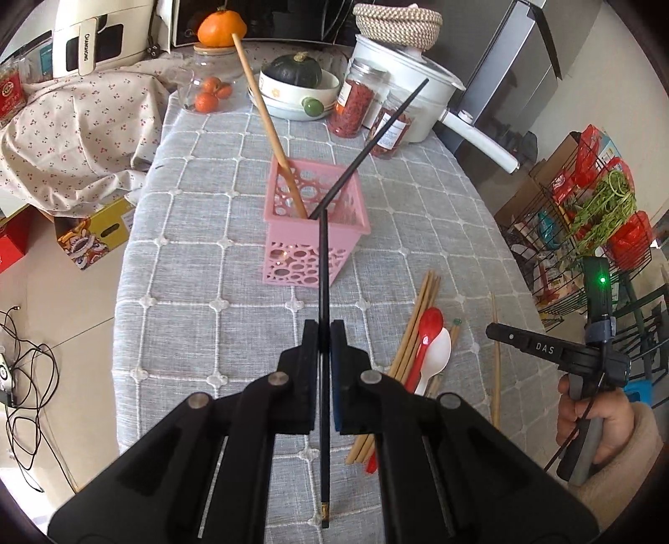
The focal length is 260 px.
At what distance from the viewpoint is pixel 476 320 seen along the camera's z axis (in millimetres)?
290

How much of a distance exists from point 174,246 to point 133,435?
0.192 metres

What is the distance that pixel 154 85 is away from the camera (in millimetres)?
320

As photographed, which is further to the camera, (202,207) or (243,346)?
(202,207)

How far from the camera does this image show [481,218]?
41.8 cm

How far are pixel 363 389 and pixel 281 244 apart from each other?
14.3 cm

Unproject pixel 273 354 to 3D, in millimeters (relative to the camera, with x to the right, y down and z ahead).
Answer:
(-43, 79, 213)

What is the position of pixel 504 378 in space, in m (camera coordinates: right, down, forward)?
(0.237, 0.150, 0.249)

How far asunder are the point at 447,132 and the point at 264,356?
2.292ft

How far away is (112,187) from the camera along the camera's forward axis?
408 millimetres

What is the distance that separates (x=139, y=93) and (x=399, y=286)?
0.551 metres

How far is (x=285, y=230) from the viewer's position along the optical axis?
17.8 cm

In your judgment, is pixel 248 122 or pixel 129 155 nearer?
pixel 248 122

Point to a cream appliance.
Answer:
(90, 40)

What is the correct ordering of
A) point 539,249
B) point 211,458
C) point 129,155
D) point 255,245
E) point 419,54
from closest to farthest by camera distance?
point 211,458 → point 255,245 → point 419,54 → point 129,155 → point 539,249

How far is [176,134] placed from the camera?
321 mm

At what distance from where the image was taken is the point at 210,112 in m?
0.365

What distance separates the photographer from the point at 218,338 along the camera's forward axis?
206 millimetres
